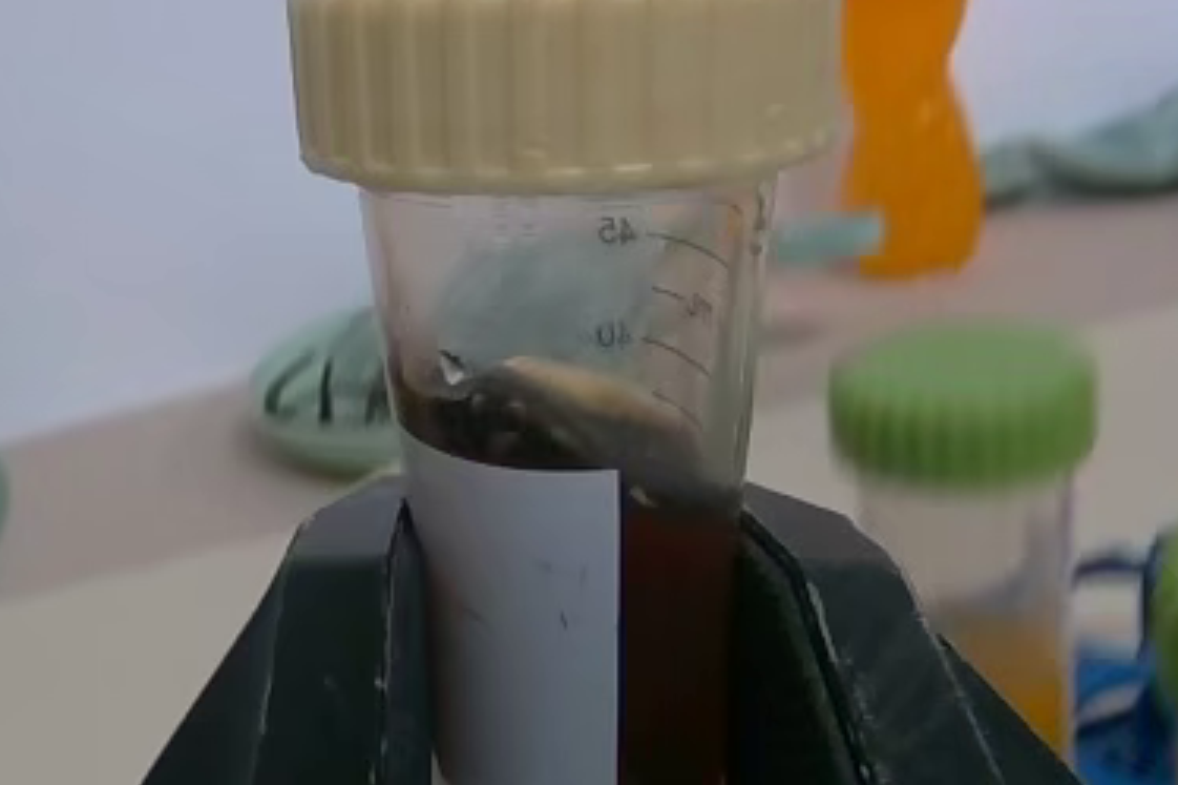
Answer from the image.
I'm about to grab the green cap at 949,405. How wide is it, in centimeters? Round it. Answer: 3
